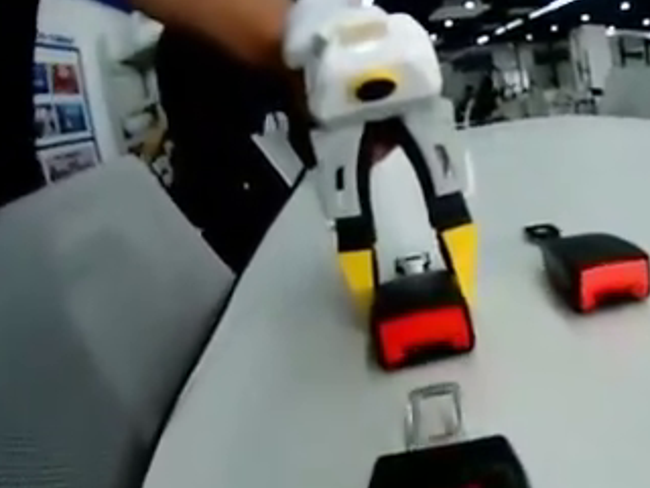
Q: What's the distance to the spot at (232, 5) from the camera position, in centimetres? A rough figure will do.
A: 31 centimetres.
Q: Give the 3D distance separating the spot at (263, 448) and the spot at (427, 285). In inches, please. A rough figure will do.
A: 5 inches.
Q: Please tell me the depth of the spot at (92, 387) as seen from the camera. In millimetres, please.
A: 230 millimetres.
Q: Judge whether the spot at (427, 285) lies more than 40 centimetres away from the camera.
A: No.
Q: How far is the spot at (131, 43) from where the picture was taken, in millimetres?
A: 2221 millimetres.
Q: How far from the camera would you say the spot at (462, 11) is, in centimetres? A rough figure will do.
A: 530 centimetres.
